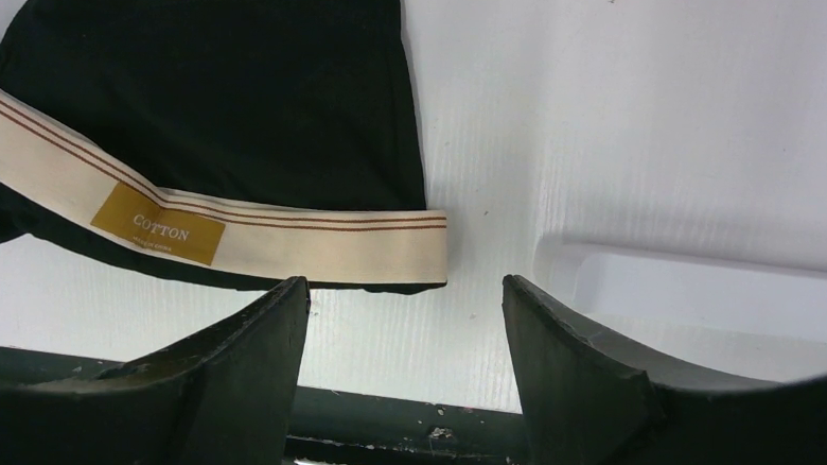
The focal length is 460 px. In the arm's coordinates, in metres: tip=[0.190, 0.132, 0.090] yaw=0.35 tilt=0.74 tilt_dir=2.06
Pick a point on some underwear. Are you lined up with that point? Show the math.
Underwear: pixel (190, 142)
Spot straight below the gripper: (423, 244)
Offset right in the image ~ -0.123 m
Offset up in the image ~ 0.049 m
Image right, in the arm's axes = (cos(yaw), sin(yaw)) = (cos(0.35), sin(0.35)) = (0.939, 0.343)
Image up, in the arm's axes = (-sin(yaw), cos(yaw)) = (-0.343, 0.939)
Move = offset right * image right + offset up * image up = -0.123 * (0.939, 0.343) + 0.049 * (-0.343, 0.939) = (-0.132, 0.004) m
New position = tip + move = (0.190, 0.132) + (-0.132, 0.004) = (0.058, 0.136) m
Length of the move = sqrt((-0.132)**2 + 0.004**2) = 0.132 m
Lined up (within 0.02 m)? 0.132 >= 0.02, so no
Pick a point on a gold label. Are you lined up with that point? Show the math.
Gold label: pixel (168, 230)
Spot straight below the gripper: (423, 244)
Offset right in the image ~ -0.124 m
Offset up in the image ~ 0.007 m
Image right, in the arm's axes = (cos(yaw), sin(yaw)) = (cos(0.35), sin(0.35)) = (0.939, 0.343)
Image up, in the arm's axes = (-sin(yaw), cos(yaw)) = (-0.343, 0.939)
Move = offset right * image right + offset up * image up = -0.124 * (0.939, 0.343) + 0.007 * (-0.343, 0.939) = (-0.119, -0.036) m
New position = tip + move = (0.190, 0.132) + (-0.119, -0.036) = (0.071, 0.096) m
Length of the move = sqrt((-0.119)**2 + (-0.036)**2) = 0.124 m
Lined up (within 0.02 m)? 0.124 >= 0.02, so no
